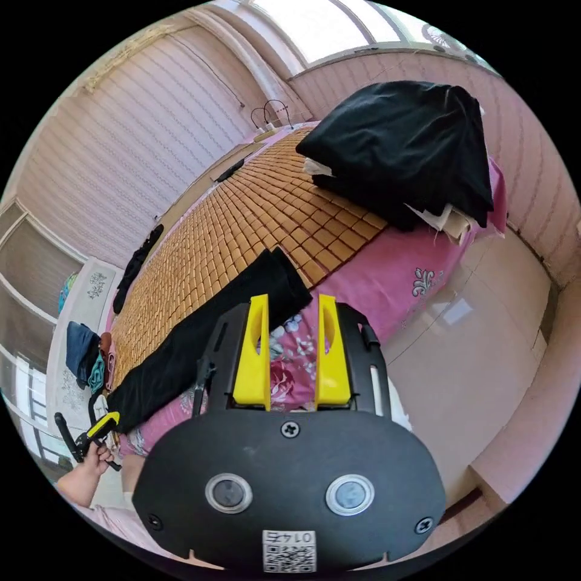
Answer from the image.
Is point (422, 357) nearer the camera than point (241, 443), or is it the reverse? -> point (241, 443)
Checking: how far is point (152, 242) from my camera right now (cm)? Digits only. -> 106.1
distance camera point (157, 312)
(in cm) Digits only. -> 51.2
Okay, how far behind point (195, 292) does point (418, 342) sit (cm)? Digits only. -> 16.6
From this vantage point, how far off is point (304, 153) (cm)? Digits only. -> 20.3
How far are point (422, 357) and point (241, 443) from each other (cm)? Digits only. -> 77.9
